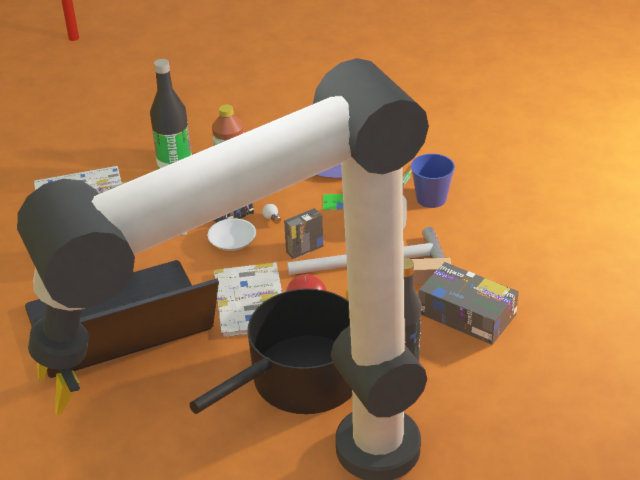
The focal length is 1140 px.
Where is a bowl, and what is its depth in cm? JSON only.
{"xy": [231, 234], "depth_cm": 234.0}
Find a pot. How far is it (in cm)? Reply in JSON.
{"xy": [293, 342], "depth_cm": 208.8}
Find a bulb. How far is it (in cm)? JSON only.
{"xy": [271, 213], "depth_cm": 235.7}
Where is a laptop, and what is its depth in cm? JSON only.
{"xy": [144, 315], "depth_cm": 195.8}
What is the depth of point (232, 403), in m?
1.98
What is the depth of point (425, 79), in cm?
279.9
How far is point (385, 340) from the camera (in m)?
1.68
